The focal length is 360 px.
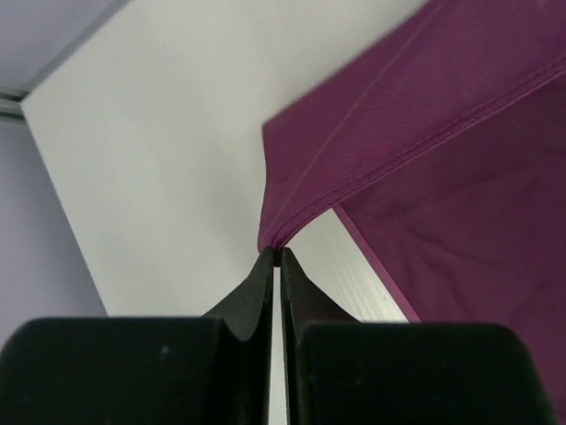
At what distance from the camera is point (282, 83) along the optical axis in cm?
29.1

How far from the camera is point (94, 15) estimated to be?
14.14 inches

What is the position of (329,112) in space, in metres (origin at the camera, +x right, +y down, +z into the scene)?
(0.035, -0.076, 0.276)

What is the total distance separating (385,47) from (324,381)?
10.66 inches

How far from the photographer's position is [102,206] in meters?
0.38

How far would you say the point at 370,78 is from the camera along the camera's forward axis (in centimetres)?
26.2

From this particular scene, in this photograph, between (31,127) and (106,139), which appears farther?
(31,127)

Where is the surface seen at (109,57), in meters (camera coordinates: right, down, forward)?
(-0.170, -0.152, 0.353)

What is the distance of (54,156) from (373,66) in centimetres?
34.7

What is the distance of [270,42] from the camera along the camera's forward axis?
0.29 m

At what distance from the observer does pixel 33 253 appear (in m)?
0.39

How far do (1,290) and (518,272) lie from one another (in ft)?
1.46

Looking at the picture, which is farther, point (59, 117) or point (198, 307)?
point (59, 117)

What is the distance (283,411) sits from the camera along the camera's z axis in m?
0.07

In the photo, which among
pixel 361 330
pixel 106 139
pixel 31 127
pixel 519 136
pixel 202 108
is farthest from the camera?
pixel 31 127

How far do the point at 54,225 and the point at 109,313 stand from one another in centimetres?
12.6

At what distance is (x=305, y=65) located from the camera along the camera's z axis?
28.2 centimetres
